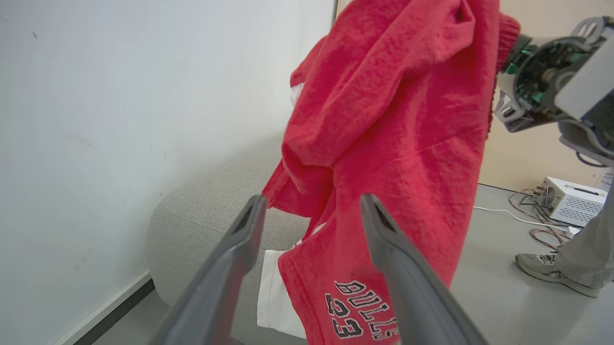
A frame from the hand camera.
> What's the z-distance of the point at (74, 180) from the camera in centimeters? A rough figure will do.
40 centimeters
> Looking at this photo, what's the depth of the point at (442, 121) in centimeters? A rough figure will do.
15 centimeters
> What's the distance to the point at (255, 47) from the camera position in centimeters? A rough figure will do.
79 centimeters
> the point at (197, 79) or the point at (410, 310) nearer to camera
the point at (410, 310)
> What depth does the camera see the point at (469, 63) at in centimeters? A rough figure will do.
14 centimeters
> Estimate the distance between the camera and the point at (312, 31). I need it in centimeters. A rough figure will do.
115 centimeters
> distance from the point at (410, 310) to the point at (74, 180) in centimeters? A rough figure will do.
56 centimeters
